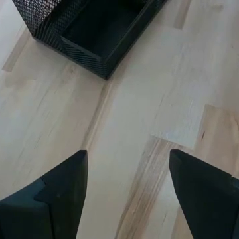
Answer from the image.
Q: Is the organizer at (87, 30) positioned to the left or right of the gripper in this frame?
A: Left.
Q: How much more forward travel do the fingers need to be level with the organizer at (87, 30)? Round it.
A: 0.17 metres.
